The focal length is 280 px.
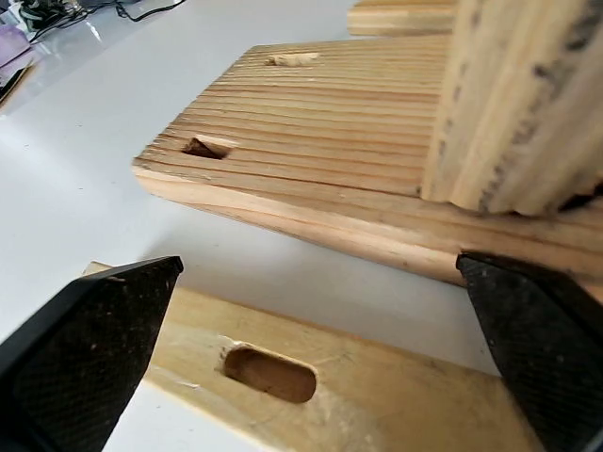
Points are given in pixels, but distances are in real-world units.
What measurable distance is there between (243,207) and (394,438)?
10.6 centimetres

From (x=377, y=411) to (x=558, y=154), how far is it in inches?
3.10

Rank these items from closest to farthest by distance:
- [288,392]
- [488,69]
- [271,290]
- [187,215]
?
1. [488,69]
2. [288,392]
3. [271,290]
4. [187,215]

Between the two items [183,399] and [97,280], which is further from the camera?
[183,399]

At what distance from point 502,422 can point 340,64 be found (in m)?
0.188

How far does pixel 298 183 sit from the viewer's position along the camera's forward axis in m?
0.121

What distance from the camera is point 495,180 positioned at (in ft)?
0.263

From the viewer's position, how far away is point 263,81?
7.39 inches

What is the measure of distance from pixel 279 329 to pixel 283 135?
3.82 inches

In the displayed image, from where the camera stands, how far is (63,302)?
0.058 m

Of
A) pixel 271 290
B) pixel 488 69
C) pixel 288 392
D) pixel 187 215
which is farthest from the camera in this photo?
pixel 187 215

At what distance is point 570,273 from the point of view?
79mm

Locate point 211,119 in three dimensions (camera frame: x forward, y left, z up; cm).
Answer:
(17.4, 6.0, 7.6)

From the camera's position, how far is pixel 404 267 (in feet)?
0.364

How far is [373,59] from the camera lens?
16.8 centimetres

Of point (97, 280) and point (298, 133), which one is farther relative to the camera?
point (298, 133)

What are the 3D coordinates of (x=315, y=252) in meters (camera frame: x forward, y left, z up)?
(0.129, -0.003, -0.004)

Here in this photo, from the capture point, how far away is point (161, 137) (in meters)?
0.175

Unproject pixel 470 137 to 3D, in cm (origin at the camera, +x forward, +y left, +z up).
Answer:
(7.5, -4.2, 2.8)

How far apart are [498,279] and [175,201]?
0.567ft

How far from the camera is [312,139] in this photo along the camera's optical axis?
13.6 cm

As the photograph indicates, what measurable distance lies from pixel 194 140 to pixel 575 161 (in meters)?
0.168

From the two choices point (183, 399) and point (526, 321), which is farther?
point (183, 399)
